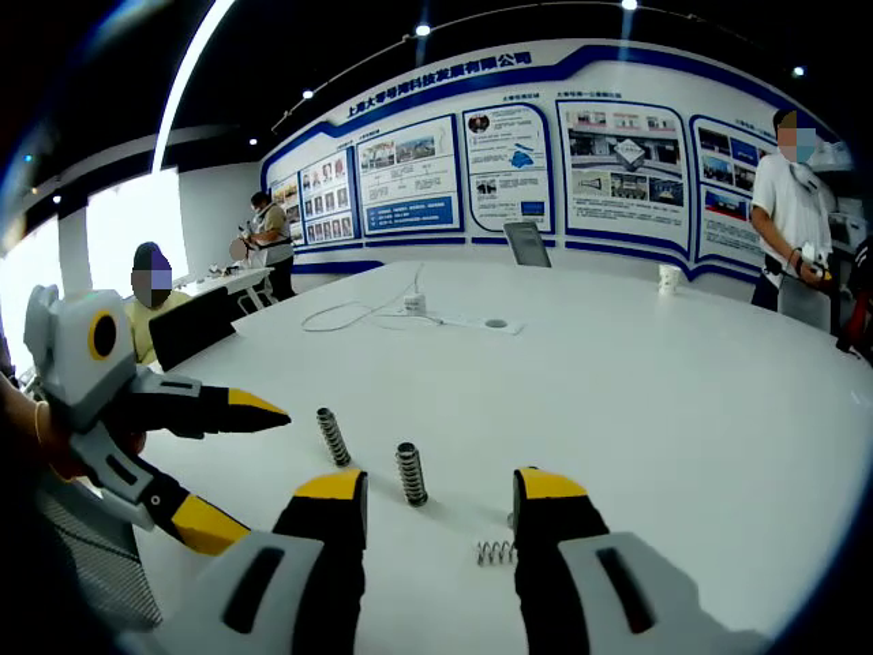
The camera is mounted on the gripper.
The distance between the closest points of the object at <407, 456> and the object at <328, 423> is 66 mm.
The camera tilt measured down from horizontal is 22 deg.
